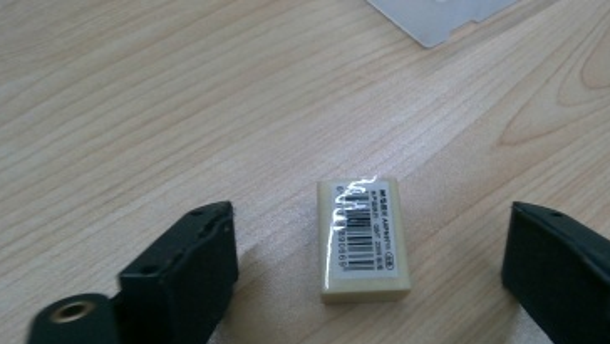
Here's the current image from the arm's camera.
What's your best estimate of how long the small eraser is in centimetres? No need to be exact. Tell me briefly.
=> 3 centimetres, roughly.
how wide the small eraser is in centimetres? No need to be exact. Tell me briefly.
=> My estimate is 2 centimetres.
